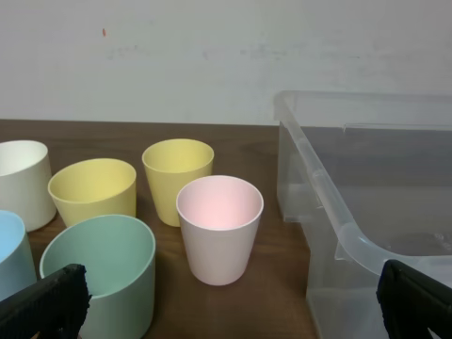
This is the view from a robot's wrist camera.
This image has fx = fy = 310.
### I'm about to grab the pink cup near <219, 201>. How wide is it in cm? Roughly is fine.
6 centimeters

### Give an estimate of the distance between the mint cup near <108, 244> and the pink cup near <219, 201>. Answer in cm. Roughly is fine.
11 centimeters

### Which is nearer to the camera, would you say: the mint cup near <108, 244> or the pink cup near <219, 201>?
The mint cup

### Need to know how long the pink cup near <219, 201> is before moving on. Answer in cm. Roughly is fine.
10 centimeters

